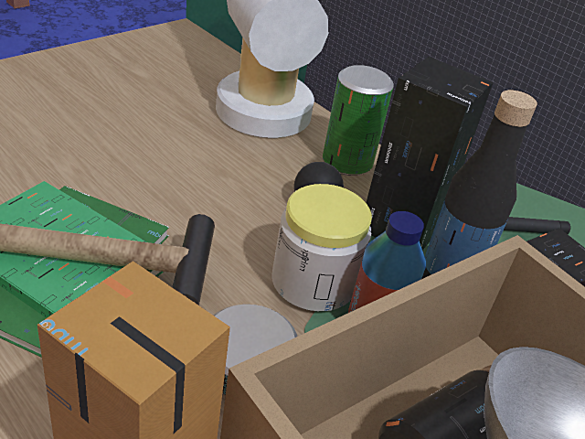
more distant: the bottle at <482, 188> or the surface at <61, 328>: the bottle at <482, 188>
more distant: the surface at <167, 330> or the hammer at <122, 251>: the hammer at <122, 251>
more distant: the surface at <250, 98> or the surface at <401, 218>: the surface at <250, 98>
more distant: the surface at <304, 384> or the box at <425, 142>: the box at <425, 142>
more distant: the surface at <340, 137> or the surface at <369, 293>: the surface at <340, 137>
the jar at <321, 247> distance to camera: 61.9 centimetres
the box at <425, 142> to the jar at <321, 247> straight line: 15.6 centimetres
